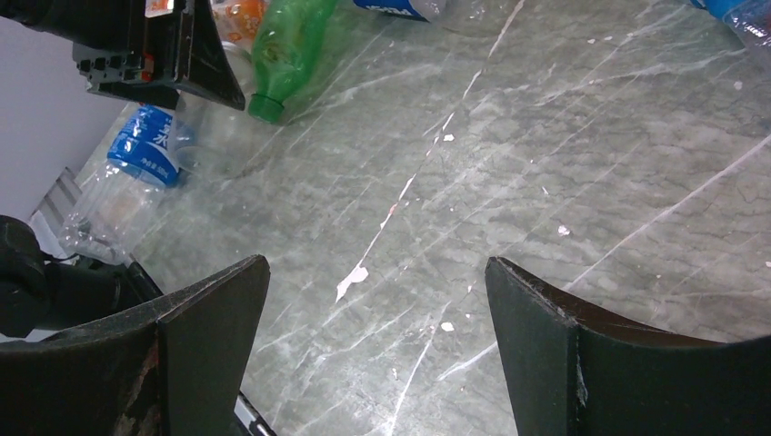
With the gripper at the image centre, which of its sides is less likely to bump the green cap at [265, 109], right or left?
A: left
B: right
Answer: B
To line up the gripper with the bottle at [290, 34], which way, right or left, should the gripper be moved in the camera's view?
A: left
B: right
Answer: A
